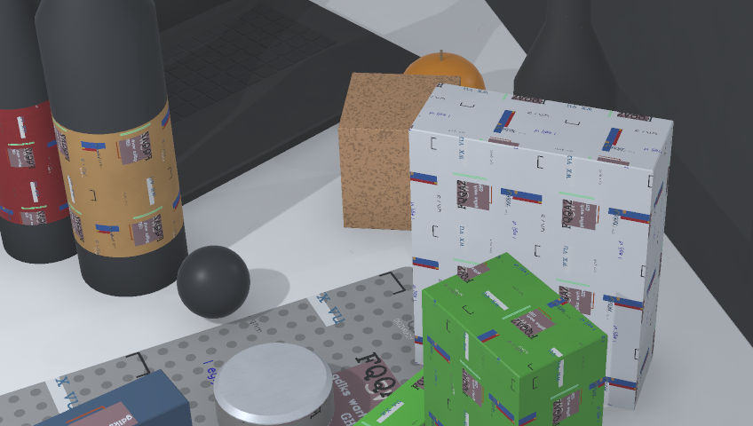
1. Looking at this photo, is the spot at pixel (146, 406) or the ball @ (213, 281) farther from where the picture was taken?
ball @ (213, 281)
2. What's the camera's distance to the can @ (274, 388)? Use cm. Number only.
113
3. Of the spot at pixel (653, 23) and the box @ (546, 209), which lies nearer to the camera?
box @ (546, 209)
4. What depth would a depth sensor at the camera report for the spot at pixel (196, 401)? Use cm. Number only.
117
